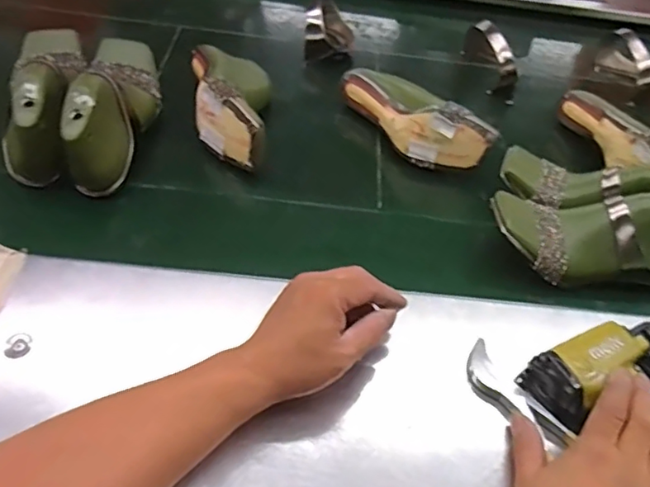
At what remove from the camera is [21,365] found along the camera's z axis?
0.47 meters

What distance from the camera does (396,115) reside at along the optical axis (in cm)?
71.5

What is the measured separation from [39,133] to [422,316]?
42.4 centimetres

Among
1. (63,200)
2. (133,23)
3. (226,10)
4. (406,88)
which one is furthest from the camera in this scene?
(226,10)

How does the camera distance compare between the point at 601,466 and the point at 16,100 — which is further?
the point at 16,100

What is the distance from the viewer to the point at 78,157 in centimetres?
59.4

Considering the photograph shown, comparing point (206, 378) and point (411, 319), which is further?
point (411, 319)

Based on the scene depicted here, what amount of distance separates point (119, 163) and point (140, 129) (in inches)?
2.87

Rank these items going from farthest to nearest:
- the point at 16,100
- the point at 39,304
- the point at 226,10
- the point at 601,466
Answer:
1. the point at 226,10
2. the point at 16,100
3. the point at 39,304
4. the point at 601,466

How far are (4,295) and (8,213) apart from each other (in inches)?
8.85

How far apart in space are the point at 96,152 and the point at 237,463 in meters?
0.35

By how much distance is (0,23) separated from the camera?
918 mm

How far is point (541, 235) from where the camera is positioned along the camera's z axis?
0.59m

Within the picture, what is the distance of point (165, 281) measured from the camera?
1.752 ft

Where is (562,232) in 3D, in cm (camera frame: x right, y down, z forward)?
(25.0, -1.2, 59.3)

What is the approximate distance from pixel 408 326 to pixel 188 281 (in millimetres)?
206

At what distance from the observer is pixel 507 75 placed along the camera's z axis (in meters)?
0.82

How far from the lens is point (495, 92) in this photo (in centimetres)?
84.8

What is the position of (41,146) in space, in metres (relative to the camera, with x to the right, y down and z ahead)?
(-0.291, -0.100, 0.607)

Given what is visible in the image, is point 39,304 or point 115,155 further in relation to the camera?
point 115,155

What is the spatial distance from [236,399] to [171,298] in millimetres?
153

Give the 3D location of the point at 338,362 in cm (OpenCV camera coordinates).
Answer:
(1.0, 8.9, 42.8)

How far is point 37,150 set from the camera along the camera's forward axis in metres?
0.61
